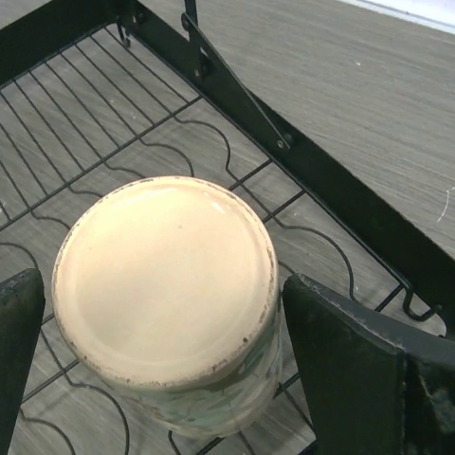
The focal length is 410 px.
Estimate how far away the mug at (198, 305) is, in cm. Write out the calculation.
True size ≈ 7.0 cm
Edges: (55, 314), (278, 301)
Apparent size = √((278 - 55)² + (314 - 301)²) = 223 px
Depth = focal length × true size / apparent size = 410 × 7.0 / 223 = 12.9 cm
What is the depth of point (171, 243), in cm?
13.4
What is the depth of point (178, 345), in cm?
11.8
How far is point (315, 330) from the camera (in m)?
0.117
